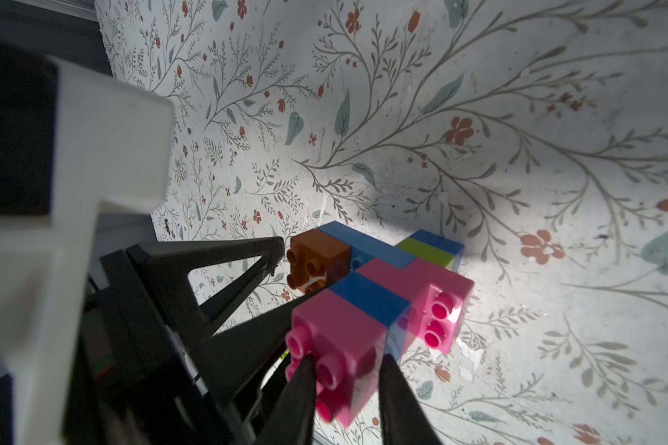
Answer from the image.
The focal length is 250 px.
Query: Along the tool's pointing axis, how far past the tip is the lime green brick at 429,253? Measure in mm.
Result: about 65 mm
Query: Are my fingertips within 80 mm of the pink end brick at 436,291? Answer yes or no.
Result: yes
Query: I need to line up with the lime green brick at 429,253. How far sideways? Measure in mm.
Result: 45 mm to the right
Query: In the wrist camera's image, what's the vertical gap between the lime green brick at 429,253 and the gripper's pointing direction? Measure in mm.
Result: 5 mm up
